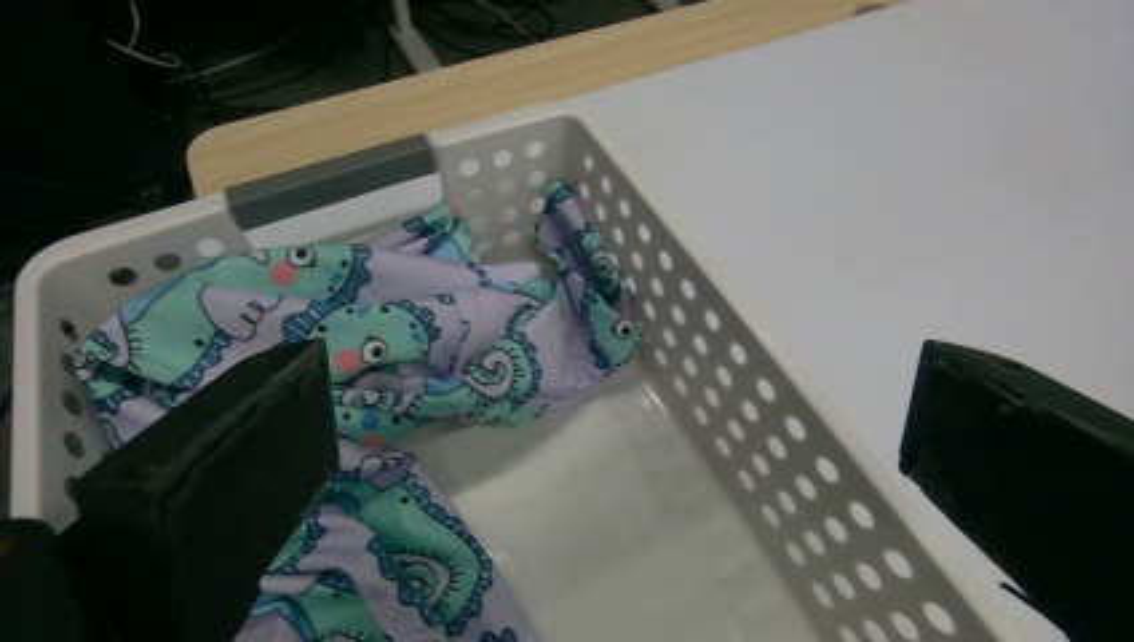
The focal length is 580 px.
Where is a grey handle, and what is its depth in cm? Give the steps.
Pixel: (332, 183)
Edge pixels: (231, 210), (431, 150)
Size in pixels = √((431 − 231)² + (210 − 150)²) = 209 px
True size ≈ 7.6 cm
Distance = focal length × true size ÷ size in pixels = 580 × 7.6 ÷ 209 = 21.1 cm
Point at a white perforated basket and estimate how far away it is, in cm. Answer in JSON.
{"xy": [747, 373], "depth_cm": 19.4}
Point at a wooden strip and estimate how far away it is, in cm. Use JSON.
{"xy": [536, 81], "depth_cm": 42.9}
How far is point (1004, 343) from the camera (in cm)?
29.6
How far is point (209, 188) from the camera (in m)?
0.357
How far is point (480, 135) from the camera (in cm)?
23.5
